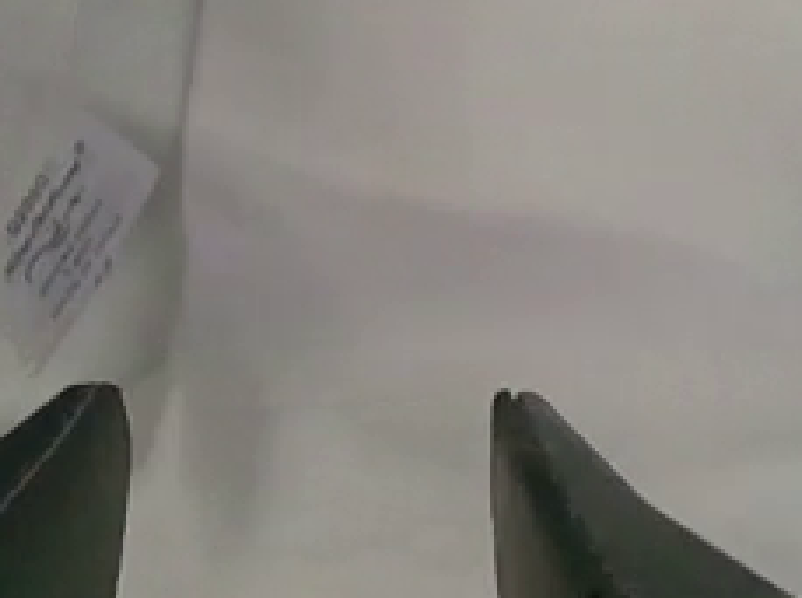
Input: How far into the scene is the little white tag, counting from the camera in cm? Leave out the unit.
Output: 20.1
Input: How far into the scene is the white cloth at (744, 50), counting from the camera in cm? Leave out the unit.
Output: 22.2
Input: Before I do anything, I need to know how wide the little white tag is. I need it in cm. Leave out the unit.
Output: 1.6
Input: Guess the length of the little white tag. I need it in cm. Leave out the unit.
Output: 3.4
Input: In three-dimensional space, how far apart are the white cloth at (744, 50) and the little white tag at (89, 190) in cm? Leave out the unit.
Output: 10.6
